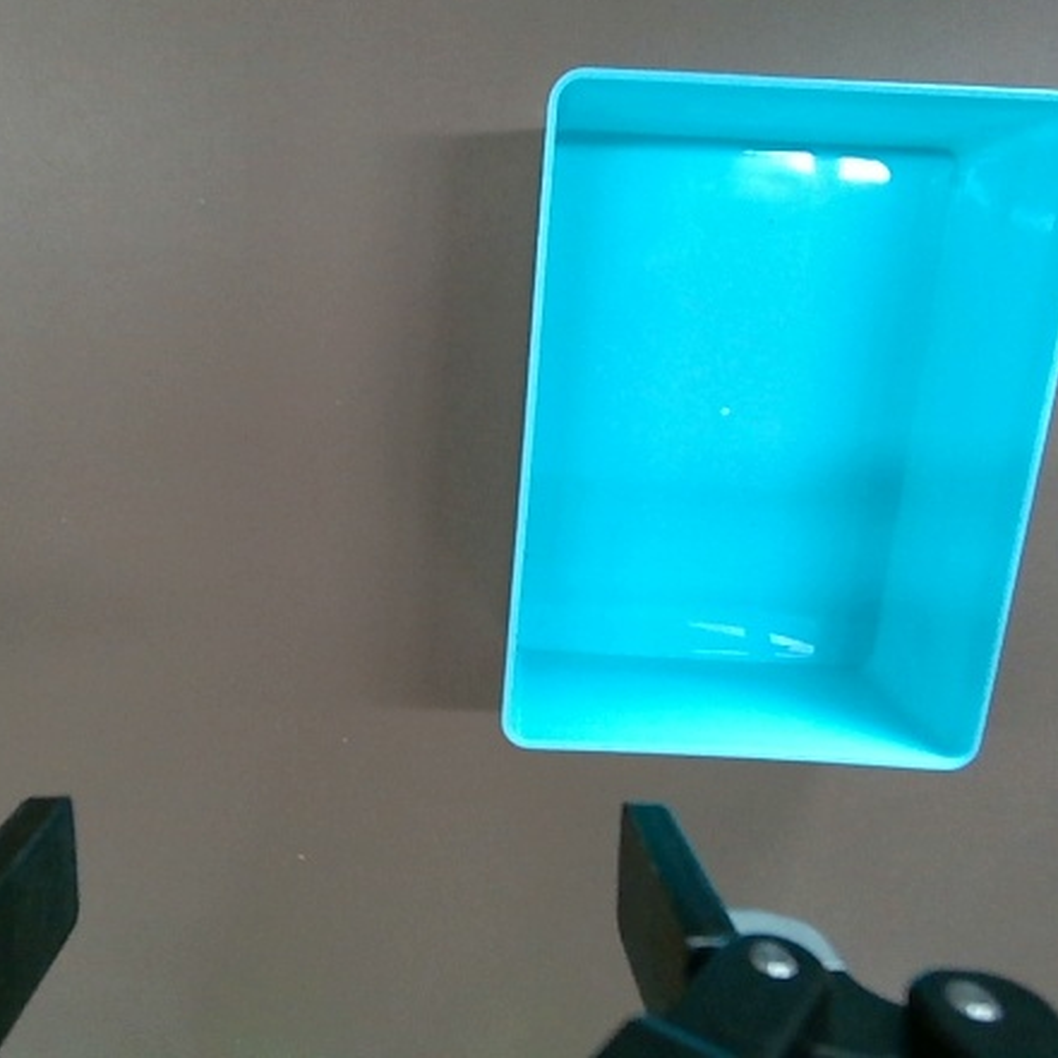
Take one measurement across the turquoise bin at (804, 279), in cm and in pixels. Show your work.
Actual span ≈ 25.0 cm
Edges: (528, 399), (1045, 438)
Span in the image = √((1045 − 528)² + (438 − 399)²) = 518 px
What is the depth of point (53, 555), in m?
0.558
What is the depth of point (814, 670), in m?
0.555
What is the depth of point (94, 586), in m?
0.563
